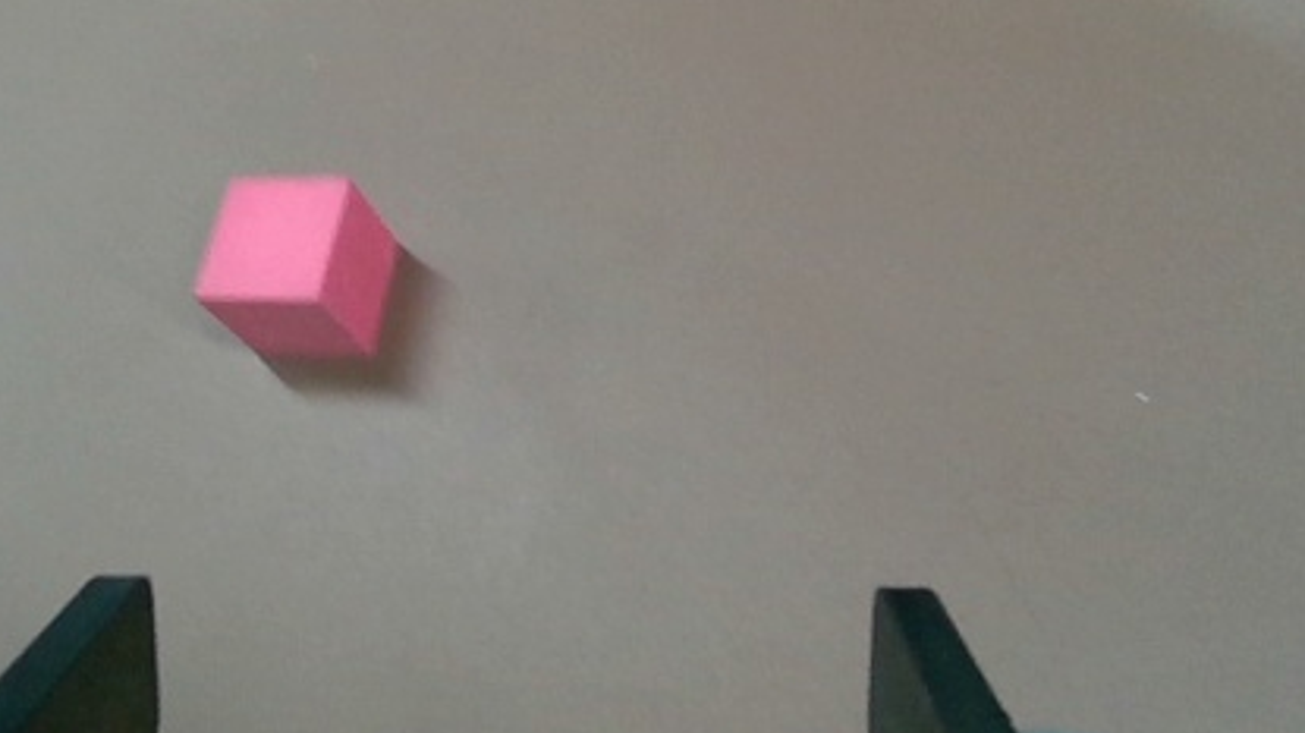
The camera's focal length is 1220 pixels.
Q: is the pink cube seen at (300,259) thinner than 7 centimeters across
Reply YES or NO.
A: NO
